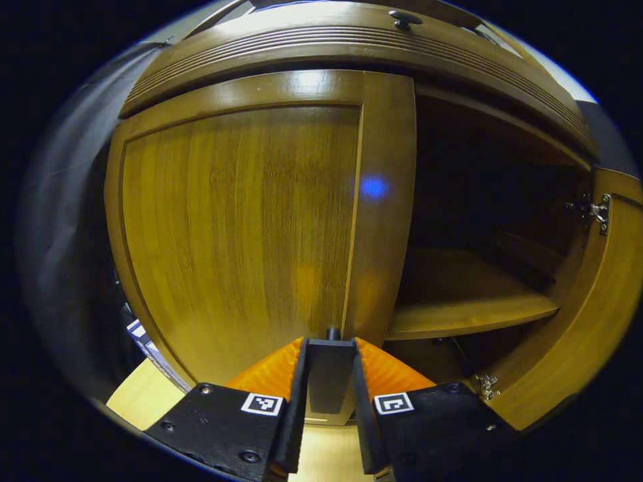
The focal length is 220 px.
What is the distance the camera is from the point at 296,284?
0.434 ft

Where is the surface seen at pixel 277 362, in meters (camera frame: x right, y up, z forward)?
(-0.025, -0.077, 0.100)

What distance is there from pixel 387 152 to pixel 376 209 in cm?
3.6

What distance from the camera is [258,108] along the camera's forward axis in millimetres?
101

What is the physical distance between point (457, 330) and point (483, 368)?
0.951ft

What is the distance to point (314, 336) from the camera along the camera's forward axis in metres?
0.14

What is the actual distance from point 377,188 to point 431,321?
130mm

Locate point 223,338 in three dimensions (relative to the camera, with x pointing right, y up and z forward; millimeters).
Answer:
(-89, -99, 160)

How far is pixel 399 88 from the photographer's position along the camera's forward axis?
0.284 feet

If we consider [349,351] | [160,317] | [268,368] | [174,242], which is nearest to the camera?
[268,368]

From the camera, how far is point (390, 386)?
0.237 ft

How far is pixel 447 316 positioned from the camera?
0.15m

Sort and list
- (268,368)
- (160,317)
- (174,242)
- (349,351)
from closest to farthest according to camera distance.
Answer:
(268,368), (349,351), (174,242), (160,317)

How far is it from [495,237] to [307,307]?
1.217 ft

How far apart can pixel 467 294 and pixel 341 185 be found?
195 mm

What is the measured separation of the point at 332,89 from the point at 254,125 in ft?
0.17

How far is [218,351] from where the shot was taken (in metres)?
0.17

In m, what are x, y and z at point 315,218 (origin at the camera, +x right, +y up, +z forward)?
(-0.004, 0.014, 0.118)

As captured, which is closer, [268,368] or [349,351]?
[268,368]

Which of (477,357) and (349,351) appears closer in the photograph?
(349,351)

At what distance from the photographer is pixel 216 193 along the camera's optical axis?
0.12 meters

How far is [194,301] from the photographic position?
15.0 centimetres

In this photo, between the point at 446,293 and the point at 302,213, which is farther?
the point at 446,293
